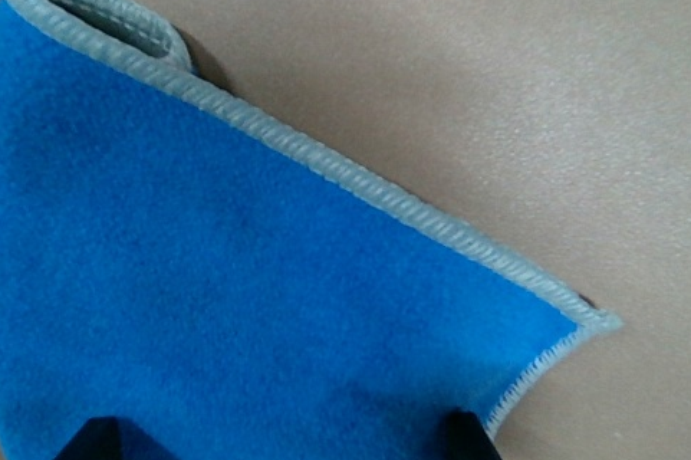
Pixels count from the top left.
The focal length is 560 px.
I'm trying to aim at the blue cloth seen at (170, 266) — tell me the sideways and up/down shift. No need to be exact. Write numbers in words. left by three centimetres; up by five centimetres
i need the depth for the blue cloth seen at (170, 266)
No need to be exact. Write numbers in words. thirteen centimetres
